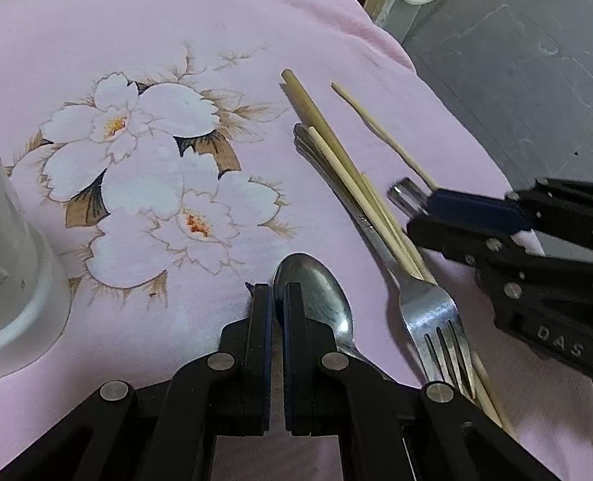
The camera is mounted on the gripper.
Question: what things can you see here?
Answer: i can see a spoon, a fork, some thin wooden sticks, part of a white rounded object and black gripper parts, all over a floral cloth.

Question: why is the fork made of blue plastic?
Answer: it isn't, it's silver metal

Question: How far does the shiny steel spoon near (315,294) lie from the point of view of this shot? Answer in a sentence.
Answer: I'd estimate 0.132 meters.

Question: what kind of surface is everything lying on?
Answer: it's all on a pale pink cloth with a flower pattern.

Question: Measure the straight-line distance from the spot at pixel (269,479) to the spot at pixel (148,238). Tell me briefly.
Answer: approx 0.103 meters

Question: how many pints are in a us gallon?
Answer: there are 8 pints in a us gallon.

